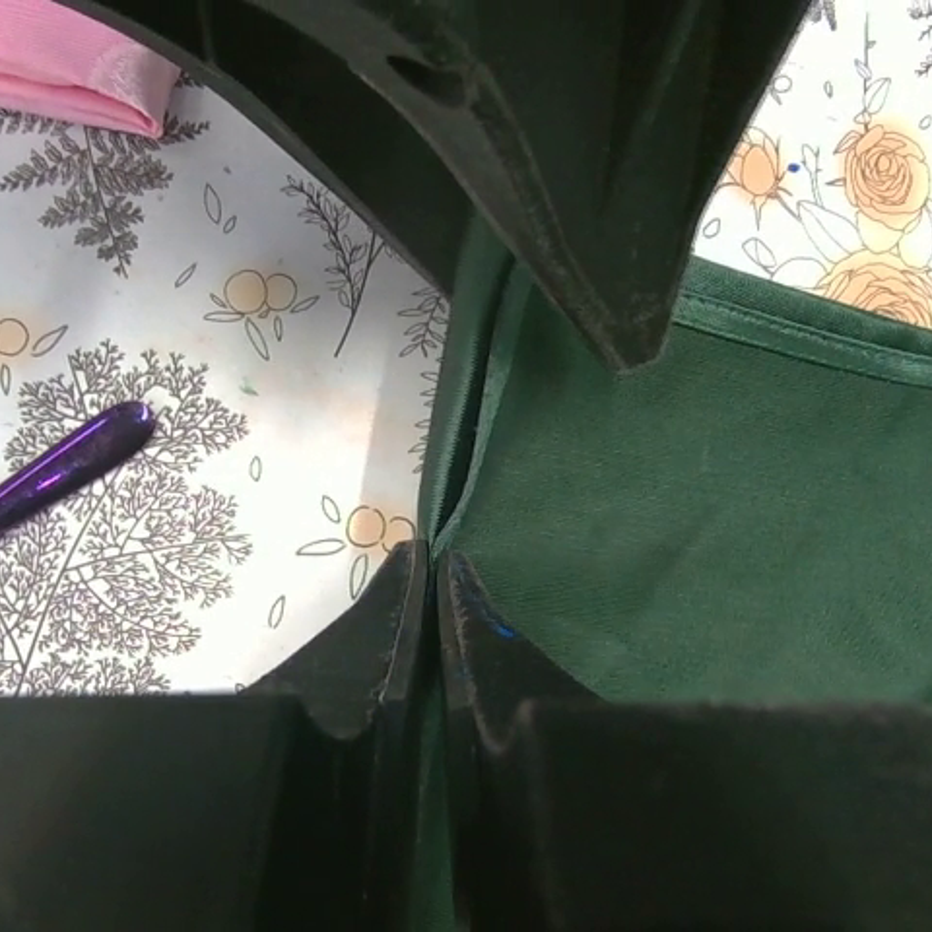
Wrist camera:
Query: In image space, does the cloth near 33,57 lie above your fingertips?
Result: yes
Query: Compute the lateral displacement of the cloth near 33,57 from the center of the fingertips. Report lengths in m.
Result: 0.08m to the left
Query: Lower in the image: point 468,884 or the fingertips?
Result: point 468,884
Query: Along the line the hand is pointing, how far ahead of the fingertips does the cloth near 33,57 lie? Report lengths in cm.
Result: 8cm
